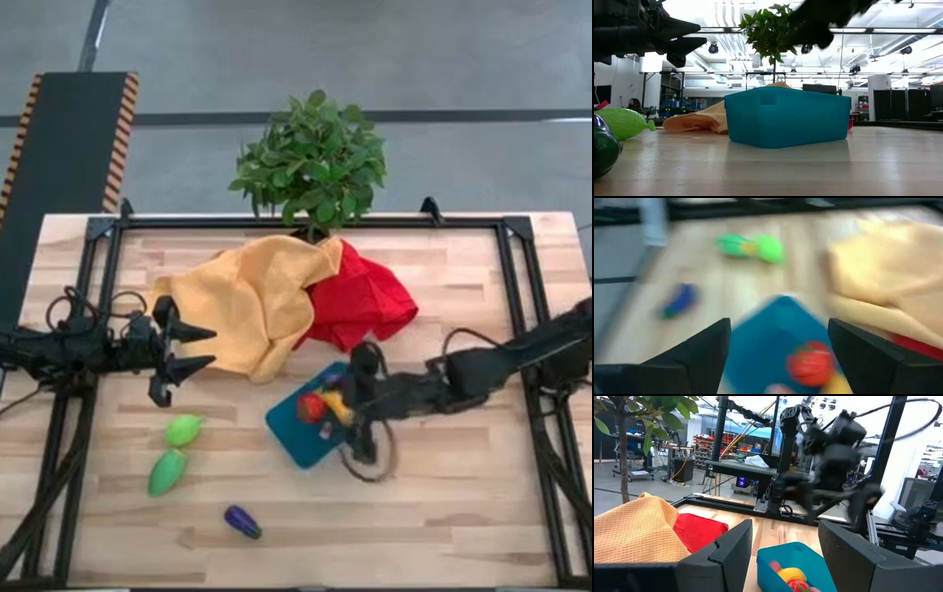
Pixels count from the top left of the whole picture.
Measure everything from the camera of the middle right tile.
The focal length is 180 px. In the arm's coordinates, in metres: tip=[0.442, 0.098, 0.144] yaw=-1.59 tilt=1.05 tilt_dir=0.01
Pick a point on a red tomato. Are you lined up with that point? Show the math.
Red tomato: pixel (810, 362)
Spot straight below the gripper: (782, 385)
Gap right in the picture ≈ 0.031 m
Gap up in the picture ≈ 0.012 m
Picture right, in the arm's axes = (cos(yaw), sin(yaw)) = (cos(-1.59), sin(-1.59)) = (-0.019, -1.000)
Picture up, in the arm's axes = (-sin(yaw), cos(yaw)) = (1.000, -0.019)
Move = gap right * picture right + gap up * picture up = 0.031 * (-0.019, -1.000) + 0.012 * (1.000, -0.019) = (0.011, -0.031) m
New position = tip + move = (0.442, 0.098) + (0.011, -0.031) = (0.453, 0.067) m
Length of the move = sqrt(0.011^2 + (-0.031)^2) = 0.033 m
Lined up (within 0.02 m)? 0.033 >= 0.02, so no
